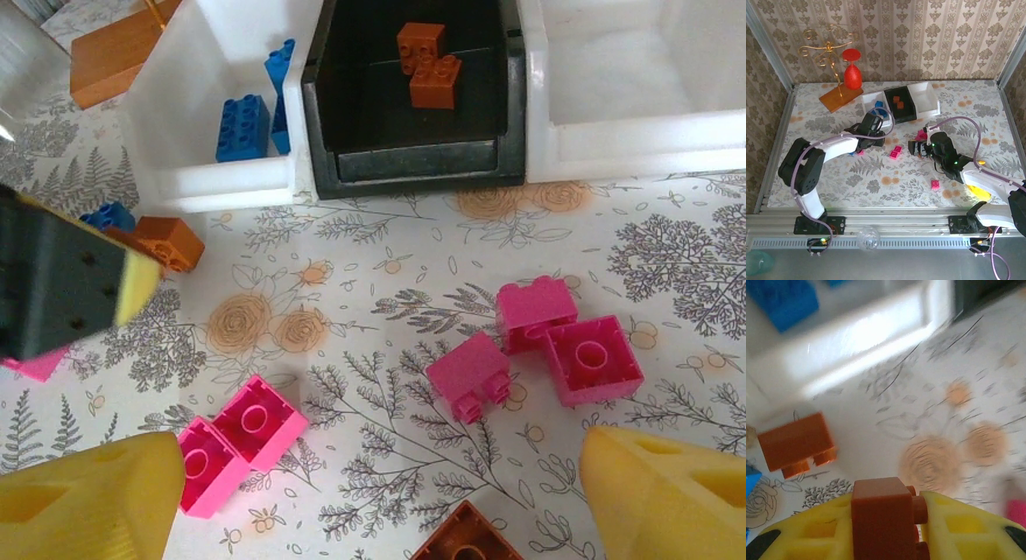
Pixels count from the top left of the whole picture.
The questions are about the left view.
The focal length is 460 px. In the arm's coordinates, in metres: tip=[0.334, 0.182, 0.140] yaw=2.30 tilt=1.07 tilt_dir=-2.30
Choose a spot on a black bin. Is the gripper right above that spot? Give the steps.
Black bin: pixel (408, 162)
Going straight down, the gripper lands at: (436, 521)
Gap right in the image: about 0.003 m
Gap up in the image: about 0.179 m
Image right, in the arm's axes = (cos(yaw), sin(yaw)) = (cos(2.30), sin(2.30)) = (-0.666, 0.746)
Image up, in the arm's axes = (-sin(yaw), cos(yaw)) = (-0.746, -0.666)
Move = gap right * image right + gap up * image up = 0.003 * (-0.666, 0.746) + 0.179 * (-0.746, -0.666) = (-0.136, -0.117) m
Target = tip + move = (0.334, 0.182) + (-0.136, -0.117) = (0.198, 0.065) m
Distance to move = sqrt((-0.136)^2 + (-0.117)^2) = 0.179 m
Lined up (within 0.02 m)? 0.179 >= 0.02, so no
